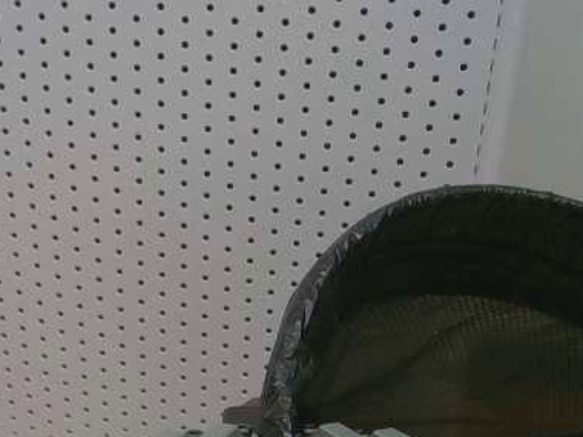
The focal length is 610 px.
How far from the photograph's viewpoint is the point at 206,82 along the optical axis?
1.412ft

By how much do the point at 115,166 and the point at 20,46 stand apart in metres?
0.106

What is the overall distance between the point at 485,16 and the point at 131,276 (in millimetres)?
308

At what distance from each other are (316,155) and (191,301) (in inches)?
5.81

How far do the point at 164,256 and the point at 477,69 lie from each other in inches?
10.07

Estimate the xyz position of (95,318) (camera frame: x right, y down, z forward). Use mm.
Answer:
(-158, 81, 472)

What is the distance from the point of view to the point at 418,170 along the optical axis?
43.6 cm

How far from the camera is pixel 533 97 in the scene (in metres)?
0.944

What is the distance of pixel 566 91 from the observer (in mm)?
941

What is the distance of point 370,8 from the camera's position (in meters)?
0.413

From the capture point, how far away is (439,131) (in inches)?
16.87

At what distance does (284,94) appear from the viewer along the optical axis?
1.399ft

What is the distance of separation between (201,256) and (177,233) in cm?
2.5

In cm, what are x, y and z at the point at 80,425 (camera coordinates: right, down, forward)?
(-18.3, 18.0, 49.7)

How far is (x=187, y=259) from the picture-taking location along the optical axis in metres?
0.457

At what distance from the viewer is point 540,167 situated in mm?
967

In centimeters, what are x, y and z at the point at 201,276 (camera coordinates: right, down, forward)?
(-6.9, 4.5, 45.9)
